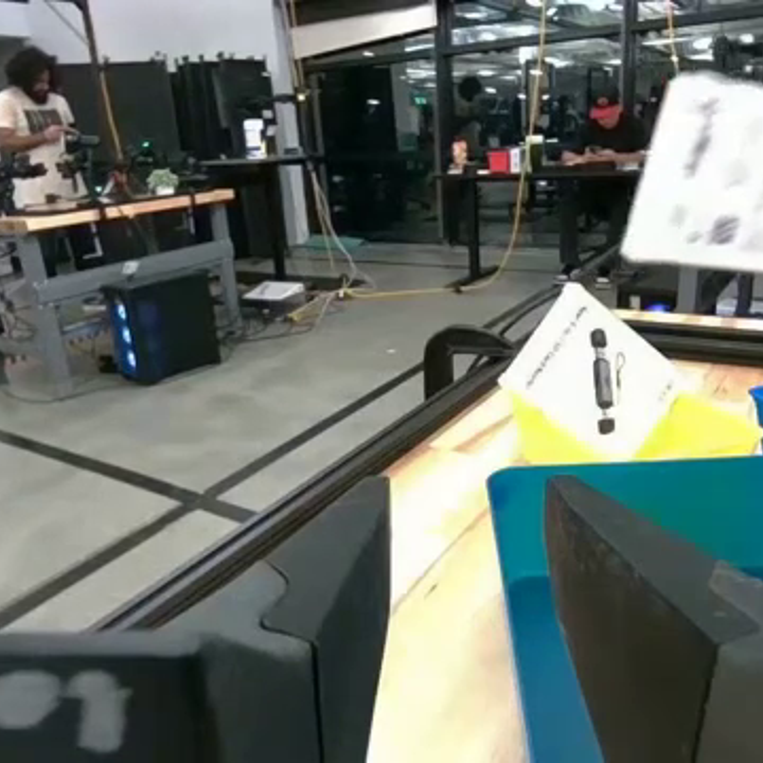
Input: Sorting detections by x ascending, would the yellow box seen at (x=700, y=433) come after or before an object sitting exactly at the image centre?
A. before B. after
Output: B.
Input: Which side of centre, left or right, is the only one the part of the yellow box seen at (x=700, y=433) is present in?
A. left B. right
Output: B.
